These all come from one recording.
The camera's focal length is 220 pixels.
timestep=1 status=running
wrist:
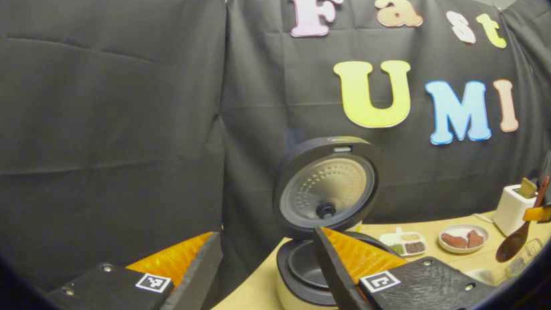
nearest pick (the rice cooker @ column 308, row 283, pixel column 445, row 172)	rice cooker @ column 308, row 283
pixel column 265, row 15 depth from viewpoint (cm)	92.4
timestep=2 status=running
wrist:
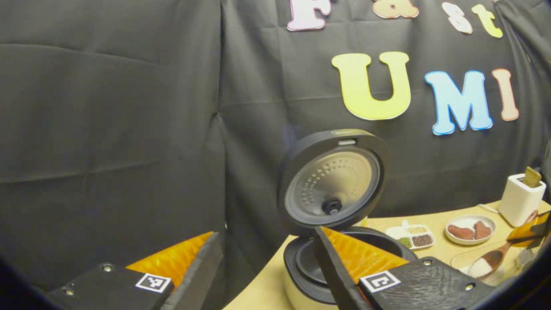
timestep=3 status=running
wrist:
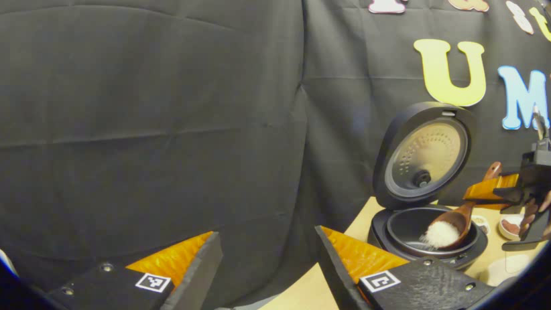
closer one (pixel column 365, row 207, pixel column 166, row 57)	pixel column 166, row 57
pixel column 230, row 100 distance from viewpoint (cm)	67.4
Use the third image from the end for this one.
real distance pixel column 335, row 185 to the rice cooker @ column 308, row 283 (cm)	23.0
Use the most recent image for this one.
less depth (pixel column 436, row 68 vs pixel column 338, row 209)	pixel column 436, row 68
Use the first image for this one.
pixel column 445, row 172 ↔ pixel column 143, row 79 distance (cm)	129.8
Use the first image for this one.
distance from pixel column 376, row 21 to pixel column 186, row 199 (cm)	127.8
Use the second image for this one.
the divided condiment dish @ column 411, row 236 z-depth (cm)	54.5
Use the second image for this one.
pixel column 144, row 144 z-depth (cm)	61.6
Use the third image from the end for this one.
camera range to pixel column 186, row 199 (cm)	78.3
